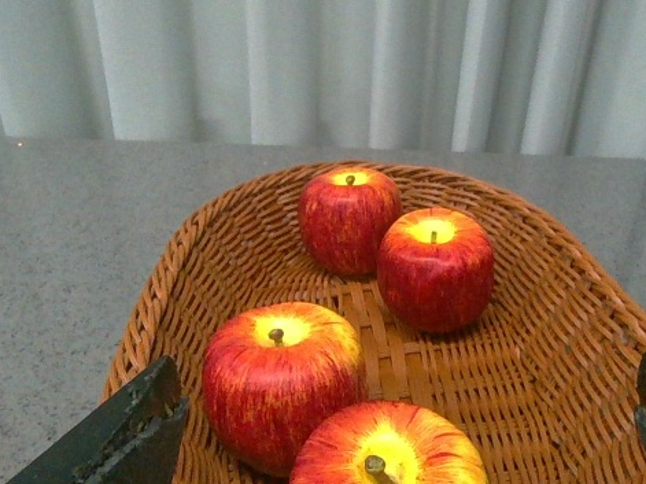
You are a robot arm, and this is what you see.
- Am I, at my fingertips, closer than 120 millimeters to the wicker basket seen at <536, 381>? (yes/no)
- No
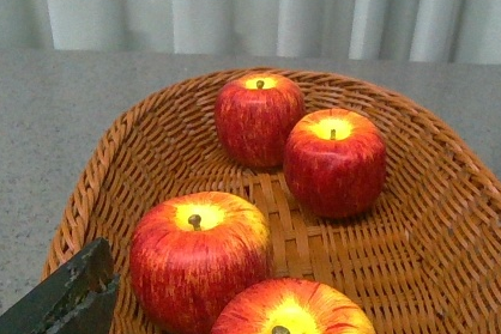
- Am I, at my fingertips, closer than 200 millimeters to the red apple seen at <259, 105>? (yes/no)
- No
